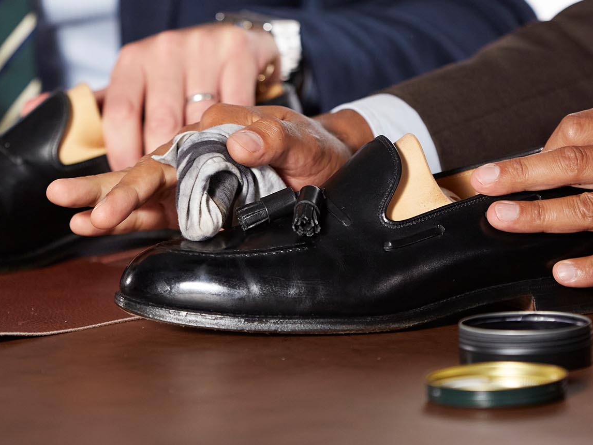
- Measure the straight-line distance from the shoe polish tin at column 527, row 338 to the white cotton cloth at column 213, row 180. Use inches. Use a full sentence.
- In the real scene, the shoe polish tin at column 527, row 338 and the white cotton cloth at column 213, row 180 are separated by 8.6 in, point to point.
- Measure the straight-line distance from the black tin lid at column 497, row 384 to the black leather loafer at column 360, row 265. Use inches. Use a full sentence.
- In the real scene, the black tin lid at column 497, row 384 and the black leather loafer at column 360, row 265 are separated by 5.6 in, point to point.
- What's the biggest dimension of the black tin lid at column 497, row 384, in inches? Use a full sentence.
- The true length of the black tin lid at column 497, row 384, not its pixel size, is 2.5 in.
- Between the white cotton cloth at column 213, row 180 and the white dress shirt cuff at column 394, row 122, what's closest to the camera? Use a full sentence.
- Out of the white cotton cloth at column 213, row 180 and the white dress shirt cuff at column 394, row 122, closest to the camera is the white cotton cloth.
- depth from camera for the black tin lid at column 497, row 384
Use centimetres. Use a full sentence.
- The estimated depth of the black tin lid at column 497, row 384 from the camera is 62.1 cm.
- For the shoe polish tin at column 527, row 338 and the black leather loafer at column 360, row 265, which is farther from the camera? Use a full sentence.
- Looking at the shoe polish tin at column 527, row 338 and the black leather loafer at column 360, row 265, the one further back is the black leather loafer.
